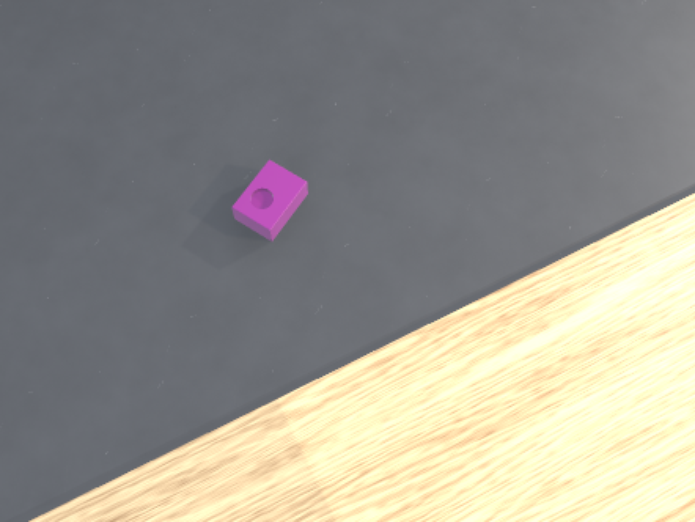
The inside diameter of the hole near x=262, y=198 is 2cm.
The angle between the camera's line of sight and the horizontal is 67°.
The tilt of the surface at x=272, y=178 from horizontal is 0°.
